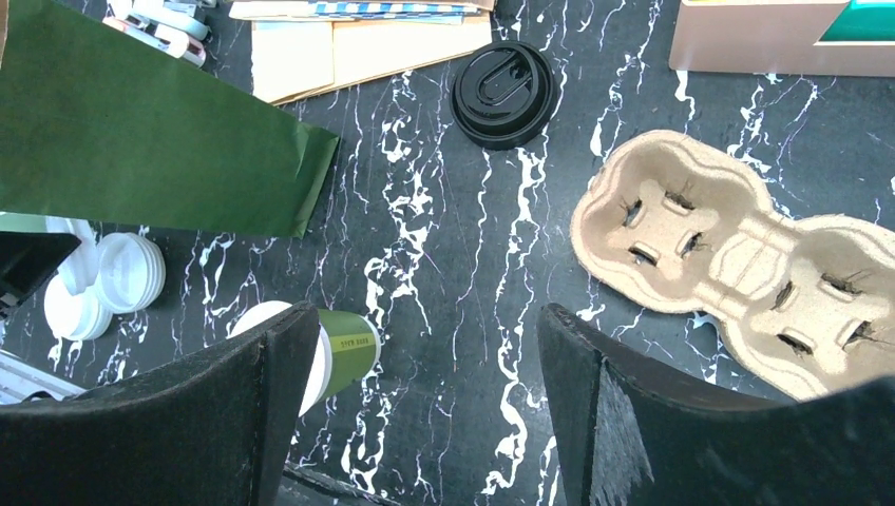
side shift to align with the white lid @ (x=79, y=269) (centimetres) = left 33.5
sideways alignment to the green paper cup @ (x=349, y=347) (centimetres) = left 6.9
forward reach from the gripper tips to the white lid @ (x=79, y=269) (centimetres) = 18.6
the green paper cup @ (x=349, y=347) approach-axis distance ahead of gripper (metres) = 0.098
